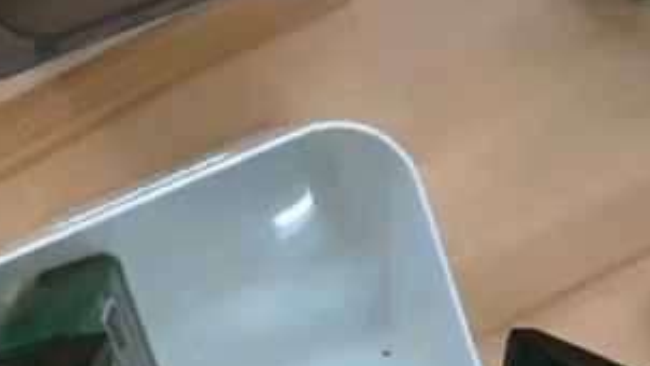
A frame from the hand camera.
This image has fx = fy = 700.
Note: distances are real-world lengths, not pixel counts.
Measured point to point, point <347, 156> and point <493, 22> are 72 mm apart.
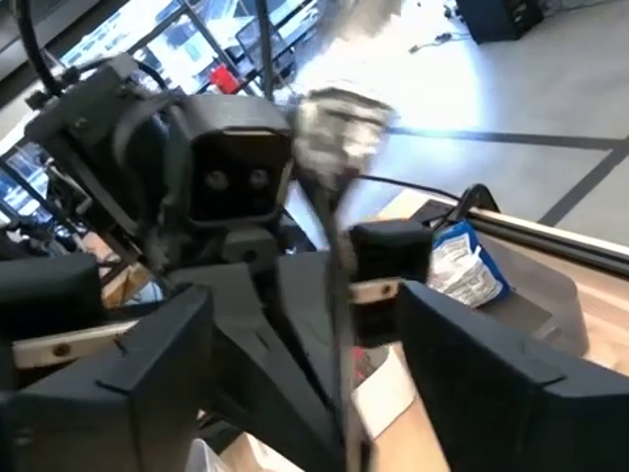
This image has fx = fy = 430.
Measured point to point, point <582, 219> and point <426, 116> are 1639 mm apart.
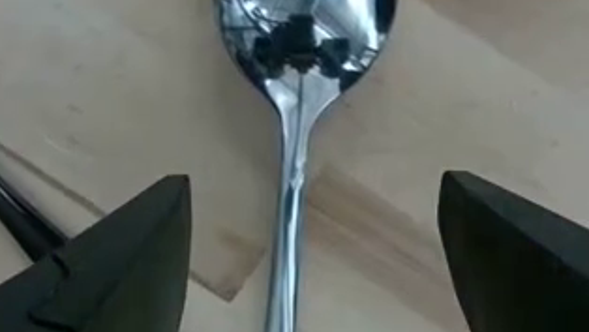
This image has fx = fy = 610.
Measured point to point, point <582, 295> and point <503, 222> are 17 mm apart.
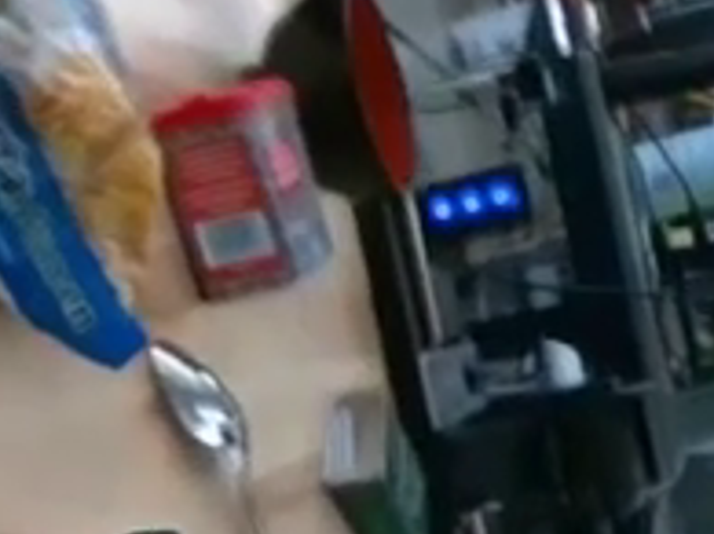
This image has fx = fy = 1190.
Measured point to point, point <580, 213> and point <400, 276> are 528 mm apart.
